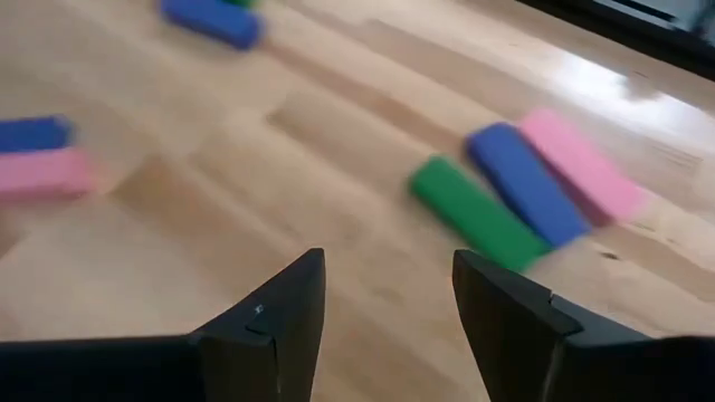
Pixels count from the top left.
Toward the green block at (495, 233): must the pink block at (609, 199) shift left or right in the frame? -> Left
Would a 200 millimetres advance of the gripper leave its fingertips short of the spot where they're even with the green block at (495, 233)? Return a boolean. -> False
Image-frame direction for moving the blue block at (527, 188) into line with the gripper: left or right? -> Left
